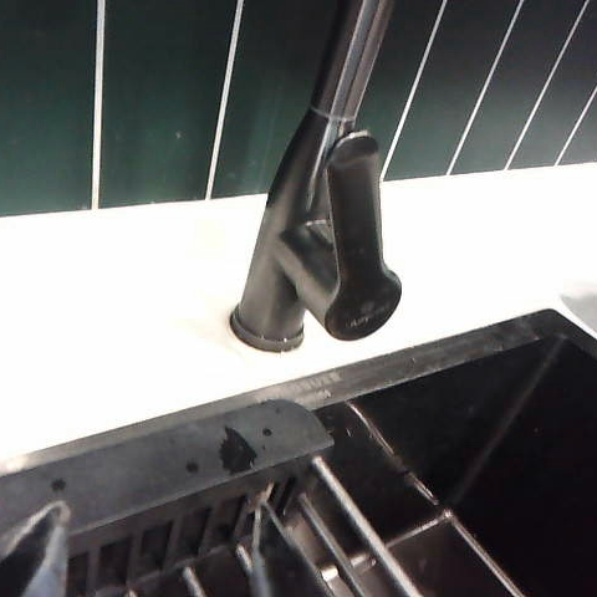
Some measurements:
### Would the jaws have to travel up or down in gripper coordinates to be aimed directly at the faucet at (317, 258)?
Down.

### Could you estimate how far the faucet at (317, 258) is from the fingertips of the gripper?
About 208 millimetres.

